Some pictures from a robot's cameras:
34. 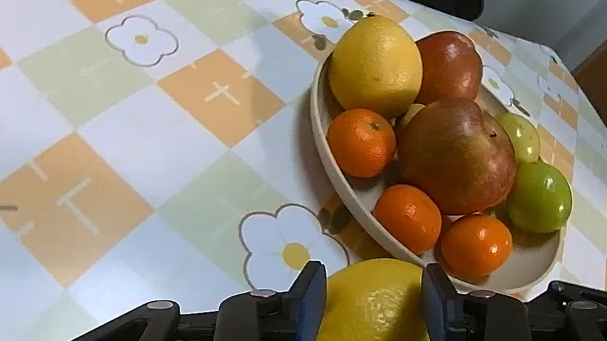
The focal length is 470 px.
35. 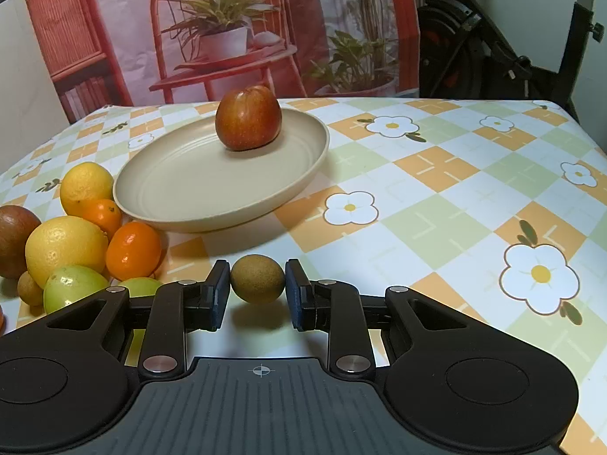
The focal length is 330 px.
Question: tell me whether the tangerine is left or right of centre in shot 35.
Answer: left

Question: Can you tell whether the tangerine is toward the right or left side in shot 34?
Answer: right

